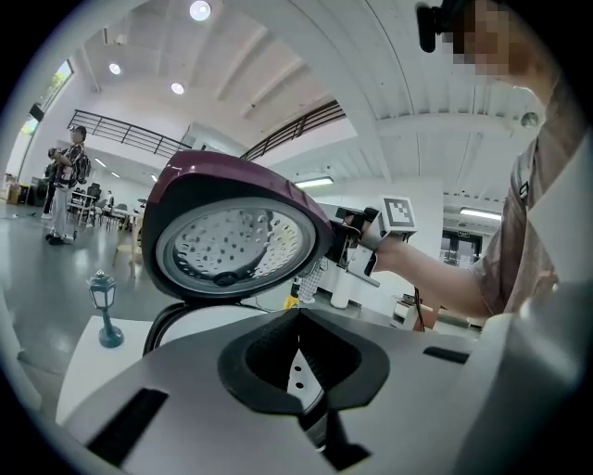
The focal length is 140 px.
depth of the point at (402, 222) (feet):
0.6
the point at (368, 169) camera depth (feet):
7.9
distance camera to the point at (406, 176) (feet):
6.9
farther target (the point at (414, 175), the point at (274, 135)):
point at (274, 135)
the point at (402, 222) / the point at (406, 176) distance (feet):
9.6
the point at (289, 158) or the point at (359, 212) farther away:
point at (289, 158)
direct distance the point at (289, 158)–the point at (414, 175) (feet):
7.7
